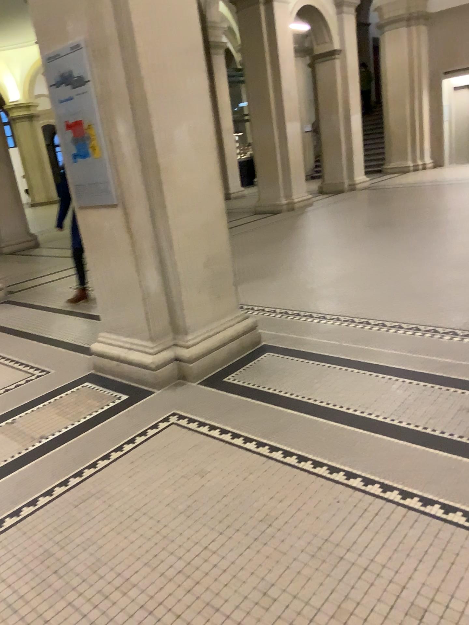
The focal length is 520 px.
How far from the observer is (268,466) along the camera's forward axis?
2342 mm

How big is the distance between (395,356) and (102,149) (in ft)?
7.23

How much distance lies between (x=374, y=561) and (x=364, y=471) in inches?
19.9

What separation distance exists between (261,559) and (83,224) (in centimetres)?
239

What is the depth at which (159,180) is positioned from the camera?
3.10 meters

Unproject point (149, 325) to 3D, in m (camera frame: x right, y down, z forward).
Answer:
(-0.55, 0.12, 3.37)

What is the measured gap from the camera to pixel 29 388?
362cm

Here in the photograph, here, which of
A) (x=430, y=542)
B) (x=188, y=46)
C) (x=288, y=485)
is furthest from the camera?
(x=188, y=46)

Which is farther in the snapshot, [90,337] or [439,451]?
[90,337]

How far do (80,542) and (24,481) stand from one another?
0.61m

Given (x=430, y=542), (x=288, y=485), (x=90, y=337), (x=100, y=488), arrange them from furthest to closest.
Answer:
1. (x=90, y=337)
2. (x=100, y=488)
3. (x=288, y=485)
4. (x=430, y=542)

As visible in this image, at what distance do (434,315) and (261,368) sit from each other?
144 cm

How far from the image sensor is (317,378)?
10.3ft

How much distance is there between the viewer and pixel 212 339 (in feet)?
11.3

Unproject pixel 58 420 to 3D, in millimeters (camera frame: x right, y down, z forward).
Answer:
(-1042, 681, 3076)

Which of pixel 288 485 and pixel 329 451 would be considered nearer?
pixel 288 485

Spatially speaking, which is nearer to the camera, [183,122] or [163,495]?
[163,495]

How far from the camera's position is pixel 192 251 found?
11.0ft

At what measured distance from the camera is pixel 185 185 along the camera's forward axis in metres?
3.24

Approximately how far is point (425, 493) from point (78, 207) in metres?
2.58

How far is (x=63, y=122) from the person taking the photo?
3.17 metres

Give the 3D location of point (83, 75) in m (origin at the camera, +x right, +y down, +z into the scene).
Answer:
(-0.86, -1.32, 2.95)

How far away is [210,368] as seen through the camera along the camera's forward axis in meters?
3.43
